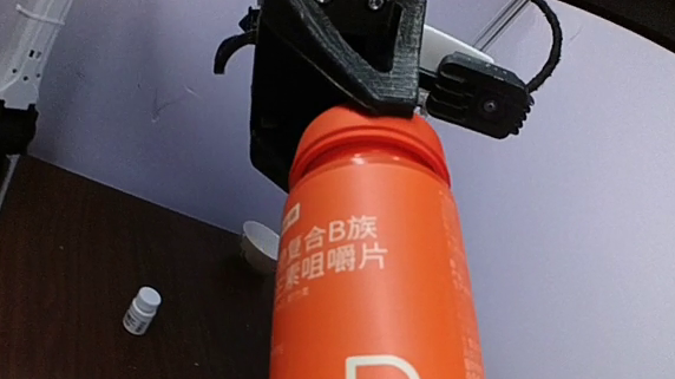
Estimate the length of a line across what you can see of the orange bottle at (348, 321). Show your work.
Physical span ≈ 4.4 cm
Opposite edges: (274, 321), (474, 321)
Span in pixels = 474 − 274 = 200 px
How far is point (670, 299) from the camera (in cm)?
54.6
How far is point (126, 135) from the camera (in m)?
0.625
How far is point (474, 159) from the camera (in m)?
0.851
